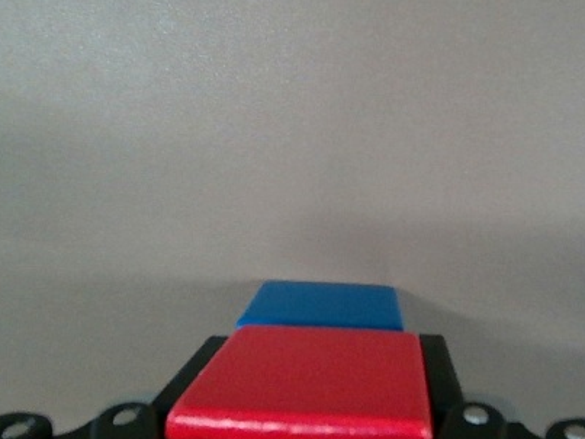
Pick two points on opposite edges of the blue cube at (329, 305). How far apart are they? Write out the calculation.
Real span ≈ 4.8 cm
Edge pixels: (249, 304), (398, 307)
Apparent span = √((398 − 249)² + (307 − 304)²) = 149 px
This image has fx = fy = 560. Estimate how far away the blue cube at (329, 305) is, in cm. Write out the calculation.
Depth = focal length × real span / apparent span = 560 × 4.8 / 149 = 18.0 cm
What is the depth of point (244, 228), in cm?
20.9
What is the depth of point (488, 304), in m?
0.209
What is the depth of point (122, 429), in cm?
11.1
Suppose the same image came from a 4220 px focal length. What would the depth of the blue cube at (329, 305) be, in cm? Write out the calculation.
Depth = focal length × real span / apparent span = 4220 × 4.8 / 149 = 135.9 cm
